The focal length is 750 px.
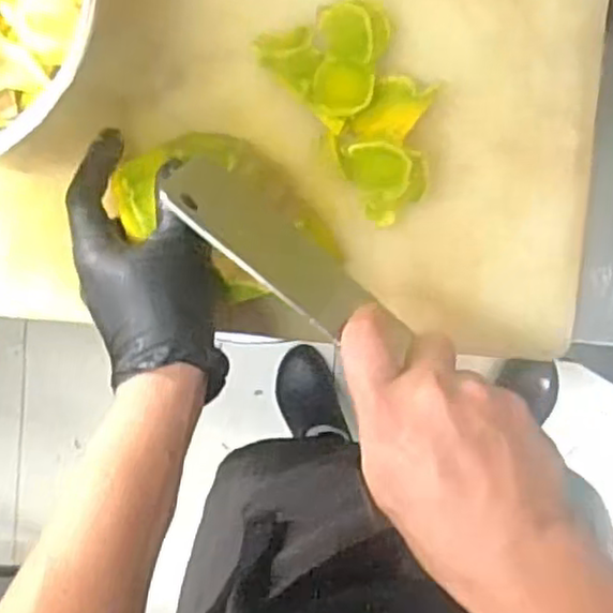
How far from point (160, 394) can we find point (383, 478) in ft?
0.404

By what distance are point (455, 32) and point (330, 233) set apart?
14.9 cm

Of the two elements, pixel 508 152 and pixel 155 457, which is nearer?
pixel 155 457

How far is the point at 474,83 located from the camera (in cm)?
47.6

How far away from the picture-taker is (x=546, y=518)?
0.346m

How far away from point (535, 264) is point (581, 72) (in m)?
0.121

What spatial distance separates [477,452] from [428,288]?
0.165 metres

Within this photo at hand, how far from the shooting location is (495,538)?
33.6 centimetres

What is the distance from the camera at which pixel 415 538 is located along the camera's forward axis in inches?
13.68

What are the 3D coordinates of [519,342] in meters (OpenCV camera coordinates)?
(0.136, 0.023, 0.477)

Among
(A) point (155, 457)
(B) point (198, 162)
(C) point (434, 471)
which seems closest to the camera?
(C) point (434, 471)

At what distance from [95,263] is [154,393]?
8.3 centimetres

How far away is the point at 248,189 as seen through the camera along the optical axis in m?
0.463

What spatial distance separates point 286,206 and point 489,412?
0.631 ft

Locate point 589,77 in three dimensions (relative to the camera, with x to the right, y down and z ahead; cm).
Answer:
(17.6, -14.2, 46.4)

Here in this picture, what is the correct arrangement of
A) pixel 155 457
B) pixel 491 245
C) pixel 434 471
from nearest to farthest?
1. pixel 434 471
2. pixel 155 457
3. pixel 491 245

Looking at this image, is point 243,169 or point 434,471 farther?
point 243,169

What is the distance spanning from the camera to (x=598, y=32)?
463 mm

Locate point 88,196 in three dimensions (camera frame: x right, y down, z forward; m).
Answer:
(-0.131, -0.066, 0.454)

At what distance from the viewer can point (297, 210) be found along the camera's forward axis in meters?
0.482

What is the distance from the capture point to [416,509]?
1.144ft

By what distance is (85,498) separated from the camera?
368mm
